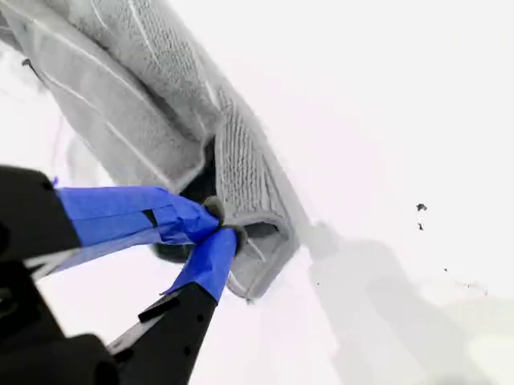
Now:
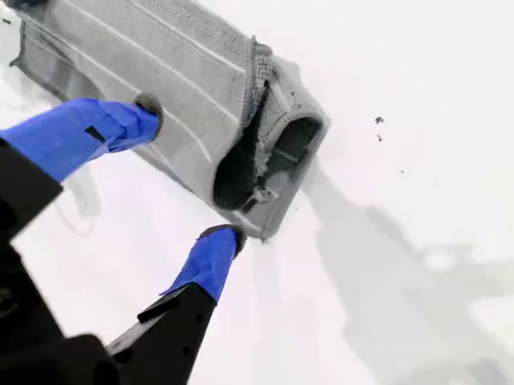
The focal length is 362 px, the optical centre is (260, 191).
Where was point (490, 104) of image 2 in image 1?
out of view
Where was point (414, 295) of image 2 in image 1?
out of view
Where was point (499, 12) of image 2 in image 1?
out of view
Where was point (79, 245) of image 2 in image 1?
[94, 275]
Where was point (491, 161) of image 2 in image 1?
out of view
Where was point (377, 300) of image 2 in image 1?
out of view
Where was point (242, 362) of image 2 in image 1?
out of view
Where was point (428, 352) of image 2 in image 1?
out of view
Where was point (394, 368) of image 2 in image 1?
out of view
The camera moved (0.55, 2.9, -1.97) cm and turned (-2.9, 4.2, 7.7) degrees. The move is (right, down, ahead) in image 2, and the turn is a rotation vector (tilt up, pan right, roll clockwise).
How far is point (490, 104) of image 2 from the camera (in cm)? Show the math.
Same point in image 1: out of view, so can't triangulate
Estimated depth ≈ 15.7 cm
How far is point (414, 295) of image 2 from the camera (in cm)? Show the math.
Same point in image 1: out of view, so can't triangulate
Estimated depth ≈ 19.3 cm
